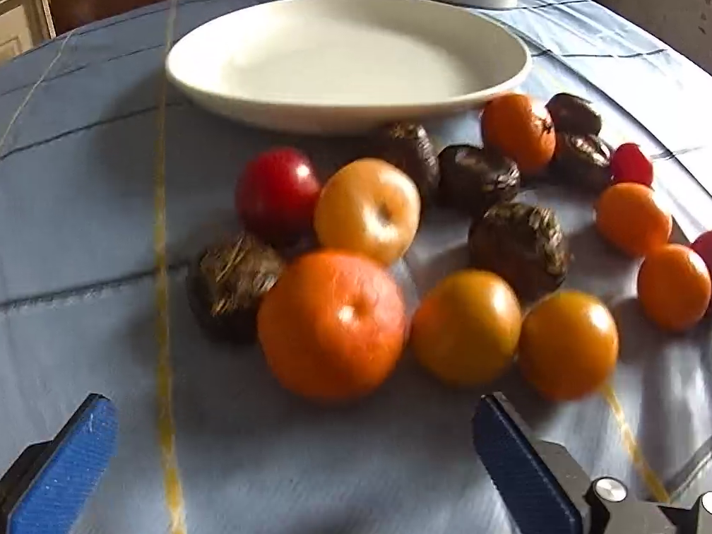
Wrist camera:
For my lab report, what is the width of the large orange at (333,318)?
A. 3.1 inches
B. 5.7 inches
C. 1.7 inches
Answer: C.
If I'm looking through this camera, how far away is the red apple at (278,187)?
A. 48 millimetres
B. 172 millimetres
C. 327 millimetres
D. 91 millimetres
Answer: B.
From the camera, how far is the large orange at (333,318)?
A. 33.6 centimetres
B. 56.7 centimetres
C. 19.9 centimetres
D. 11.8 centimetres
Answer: D.
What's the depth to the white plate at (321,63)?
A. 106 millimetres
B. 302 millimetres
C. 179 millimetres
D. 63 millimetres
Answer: B.
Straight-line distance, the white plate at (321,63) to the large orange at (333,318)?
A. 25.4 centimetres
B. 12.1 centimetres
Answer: A.
